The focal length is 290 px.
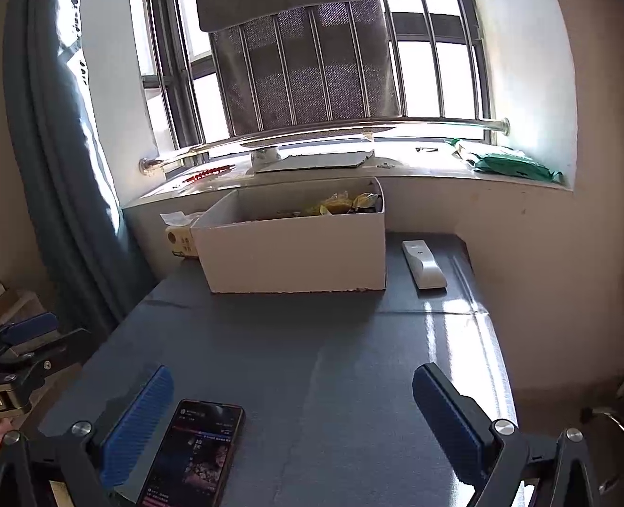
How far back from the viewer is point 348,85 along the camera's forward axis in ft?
2.810

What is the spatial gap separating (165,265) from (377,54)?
3.135 ft

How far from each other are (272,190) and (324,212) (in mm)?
164

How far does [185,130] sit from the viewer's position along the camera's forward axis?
44.01 inches

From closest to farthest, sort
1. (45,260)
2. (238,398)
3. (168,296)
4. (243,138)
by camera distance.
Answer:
(238,398) → (168,296) → (45,260) → (243,138)

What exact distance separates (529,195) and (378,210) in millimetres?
374

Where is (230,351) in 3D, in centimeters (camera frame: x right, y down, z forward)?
(-10.3, 12.2, 34.2)

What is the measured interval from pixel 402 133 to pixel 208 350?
3.247ft

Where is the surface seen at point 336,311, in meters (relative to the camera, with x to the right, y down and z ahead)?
(0.034, 0.079, 0.390)

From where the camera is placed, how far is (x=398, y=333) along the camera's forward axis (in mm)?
337

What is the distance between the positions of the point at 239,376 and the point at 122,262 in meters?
0.596

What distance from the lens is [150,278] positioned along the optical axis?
2.603ft

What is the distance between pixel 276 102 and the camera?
939mm

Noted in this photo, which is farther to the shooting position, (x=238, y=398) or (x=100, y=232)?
(x=100, y=232)

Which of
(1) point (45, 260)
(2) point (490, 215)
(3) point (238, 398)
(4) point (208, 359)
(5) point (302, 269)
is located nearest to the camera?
(3) point (238, 398)

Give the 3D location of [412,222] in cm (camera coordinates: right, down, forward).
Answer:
(20.9, -6.6, 57.6)

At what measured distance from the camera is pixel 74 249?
2.031 ft

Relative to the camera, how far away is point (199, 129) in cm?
107.9

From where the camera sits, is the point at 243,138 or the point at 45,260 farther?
the point at 243,138

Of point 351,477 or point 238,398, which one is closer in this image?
point 351,477

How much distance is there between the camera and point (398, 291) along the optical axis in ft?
1.353

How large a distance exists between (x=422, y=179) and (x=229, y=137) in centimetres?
79.1

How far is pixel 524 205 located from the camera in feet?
1.606
